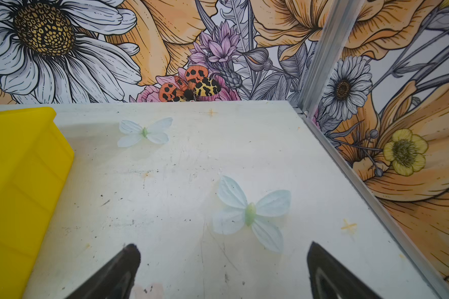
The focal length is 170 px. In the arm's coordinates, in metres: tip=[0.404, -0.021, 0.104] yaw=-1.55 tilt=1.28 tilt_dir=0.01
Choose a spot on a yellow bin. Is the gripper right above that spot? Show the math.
Yellow bin: pixel (28, 151)
Where the gripper would land: (217, 291)
Offset right in the image ≈ -0.204 m
Offset up in the image ≈ 0.102 m
Image right, in the arm's axes = (cos(yaw), sin(yaw)) = (cos(-1.55), sin(-1.55)) = (0.021, -1.000)
Image up, in the arm's axes = (-sin(yaw), cos(yaw)) = (1.000, 0.021)
Move = offset right · image right + offset up · image up = -0.204 · (0.021, -1.000) + 0.102 · (1.000, 0.021) = (0.098, 0.206) m
Goal = tip + move = (0.404, -0.021) + (0.098, 0.206) = (0.502, 0.185) m
Length of the move = √(0.098² + 0.206²) = 0.228 m
Lined up (within 0.02 m)? 0.228 ≥ 0.02, so no
